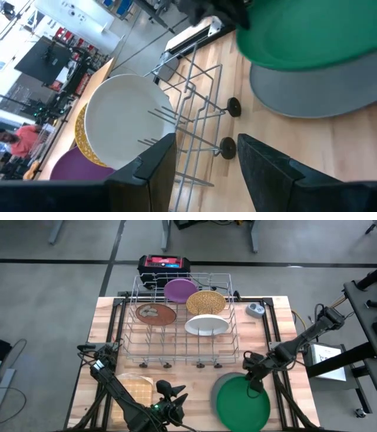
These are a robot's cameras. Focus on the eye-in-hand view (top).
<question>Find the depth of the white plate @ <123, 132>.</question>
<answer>Depth: 43.3 centimetres.</answer>
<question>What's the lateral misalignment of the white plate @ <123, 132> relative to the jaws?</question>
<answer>Probably 16.1 centimetres left.</answer>
